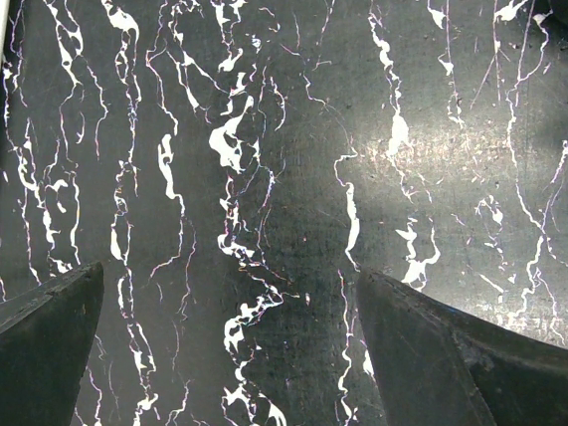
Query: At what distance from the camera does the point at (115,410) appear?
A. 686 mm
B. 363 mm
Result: B
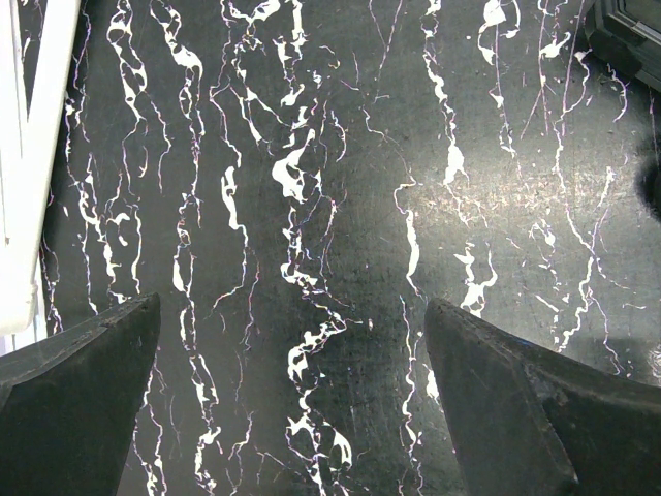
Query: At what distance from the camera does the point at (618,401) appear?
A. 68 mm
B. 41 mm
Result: A
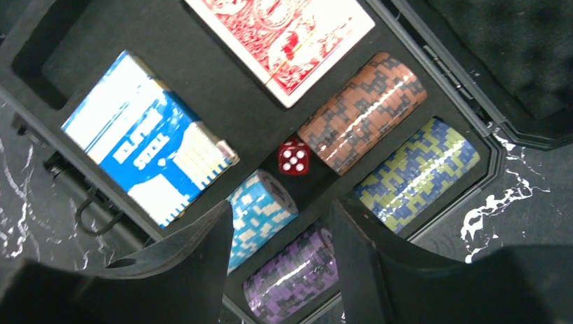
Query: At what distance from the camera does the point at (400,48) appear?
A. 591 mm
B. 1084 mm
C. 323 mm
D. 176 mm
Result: D
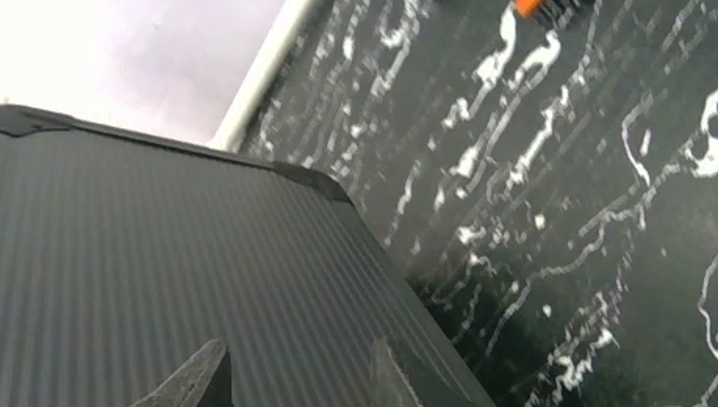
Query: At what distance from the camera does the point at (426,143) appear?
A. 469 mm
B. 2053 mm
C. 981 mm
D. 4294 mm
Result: A
